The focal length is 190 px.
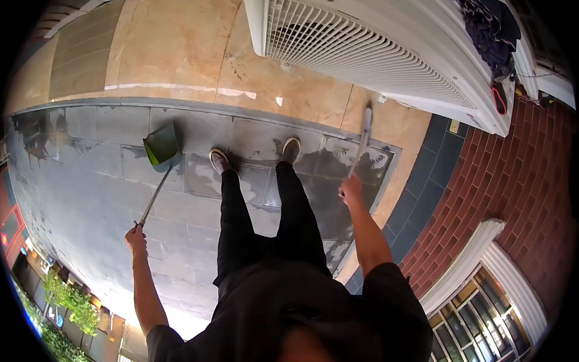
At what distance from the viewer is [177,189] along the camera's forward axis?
1.201m

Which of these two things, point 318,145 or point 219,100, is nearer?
point 219,100

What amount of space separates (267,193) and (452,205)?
1323 mm

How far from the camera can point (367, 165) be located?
52.69 inches

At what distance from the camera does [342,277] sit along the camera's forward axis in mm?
1821

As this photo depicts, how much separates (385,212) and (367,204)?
0.210m

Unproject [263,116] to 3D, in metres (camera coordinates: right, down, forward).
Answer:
(-0.153, -0.380, 1.080)

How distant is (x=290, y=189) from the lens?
82.0 cm

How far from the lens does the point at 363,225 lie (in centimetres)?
50.4

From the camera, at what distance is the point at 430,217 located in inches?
44.51

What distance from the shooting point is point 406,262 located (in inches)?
49.18

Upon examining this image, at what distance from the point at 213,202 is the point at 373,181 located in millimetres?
1239

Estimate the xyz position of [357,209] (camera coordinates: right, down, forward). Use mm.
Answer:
(201, 85, 541)

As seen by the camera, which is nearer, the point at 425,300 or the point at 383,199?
the point at 425,300

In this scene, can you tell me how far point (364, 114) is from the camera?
3.651 ft

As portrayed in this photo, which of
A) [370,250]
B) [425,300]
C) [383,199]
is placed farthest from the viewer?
[383,199]

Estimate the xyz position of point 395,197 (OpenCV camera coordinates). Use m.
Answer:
(0.892, 0.142, 1.444)

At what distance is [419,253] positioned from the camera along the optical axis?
3.781 feet

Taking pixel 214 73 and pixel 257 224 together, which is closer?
pixel 214 73

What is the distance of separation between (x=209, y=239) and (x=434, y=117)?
7.135ft

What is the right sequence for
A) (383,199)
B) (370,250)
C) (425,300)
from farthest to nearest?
(383,199) > (425,300) > (370,250)

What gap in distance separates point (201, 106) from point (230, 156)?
1.216 feet

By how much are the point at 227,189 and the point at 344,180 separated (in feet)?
2.229
